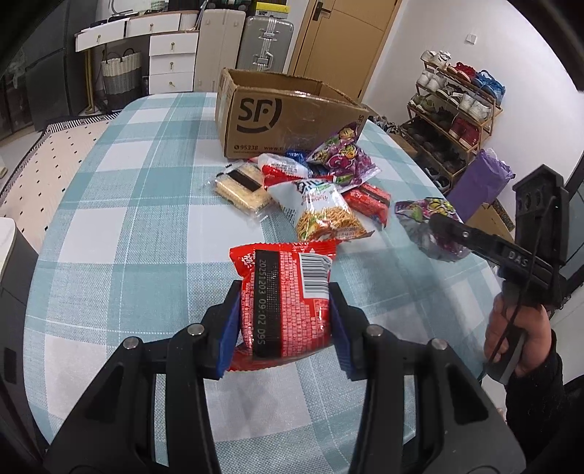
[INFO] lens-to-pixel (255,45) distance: 1.2 metres
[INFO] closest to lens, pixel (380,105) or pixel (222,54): pixel (222,54)
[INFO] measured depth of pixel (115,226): 0.2 metres
